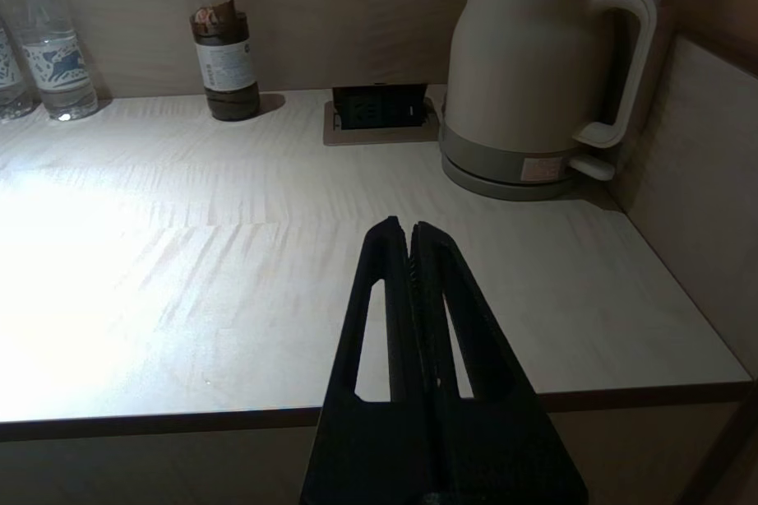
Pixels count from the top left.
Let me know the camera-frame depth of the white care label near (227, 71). 616 millimetres
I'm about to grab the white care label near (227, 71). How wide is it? 59 millimetres
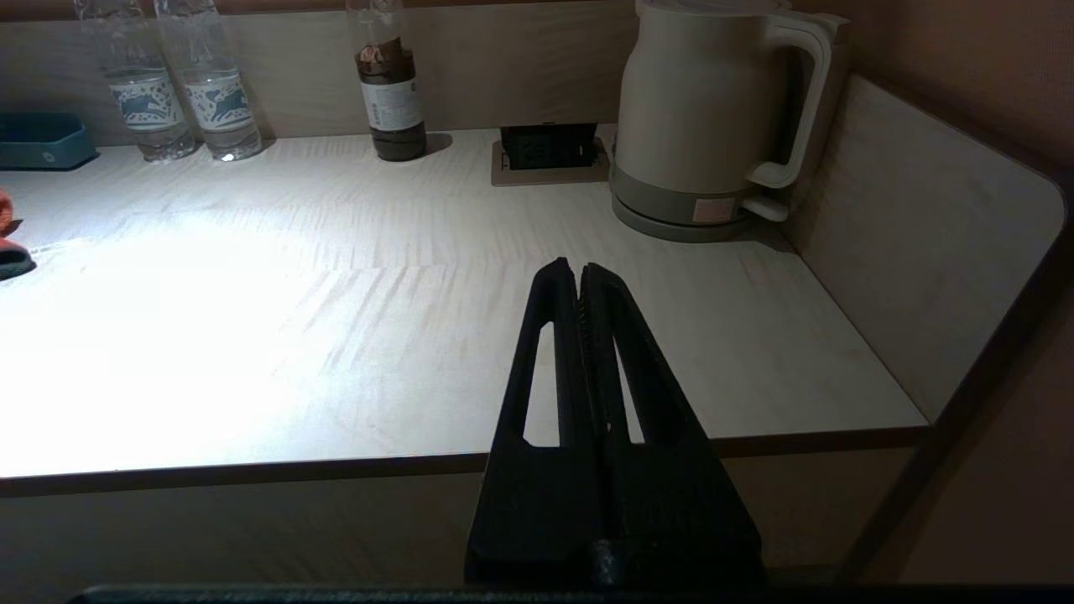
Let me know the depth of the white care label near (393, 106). 613 millimetres
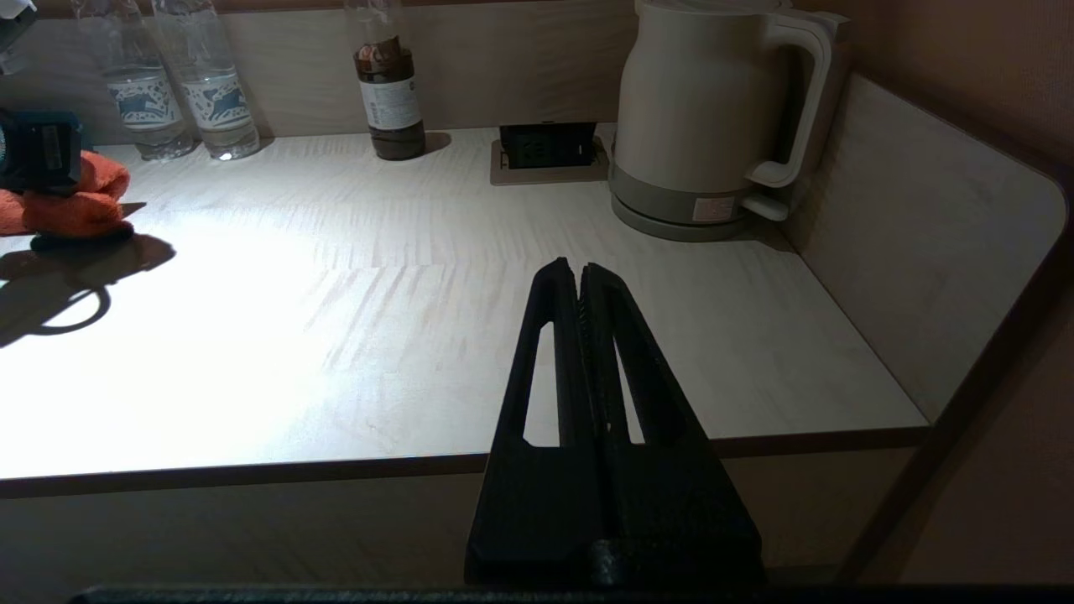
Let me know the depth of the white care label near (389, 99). 608 millimetres
